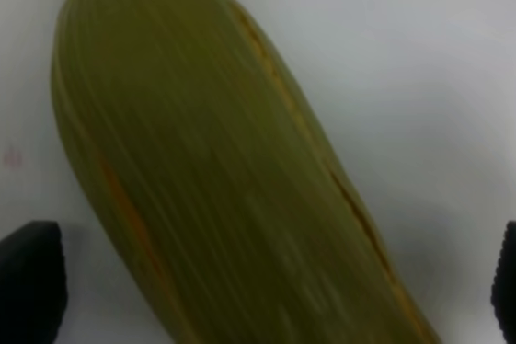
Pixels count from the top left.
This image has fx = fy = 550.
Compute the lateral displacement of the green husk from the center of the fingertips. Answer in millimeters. 12 to the left
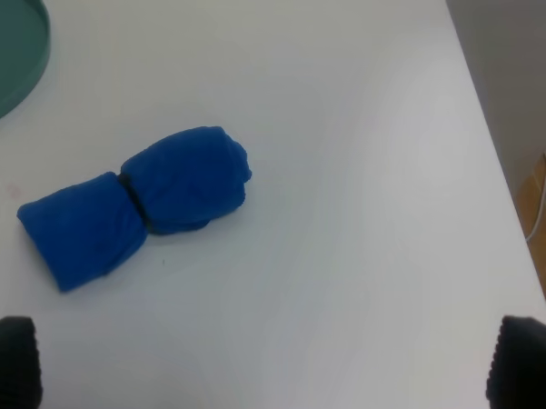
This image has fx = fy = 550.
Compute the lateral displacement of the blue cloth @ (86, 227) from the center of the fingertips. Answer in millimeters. 113 to the left
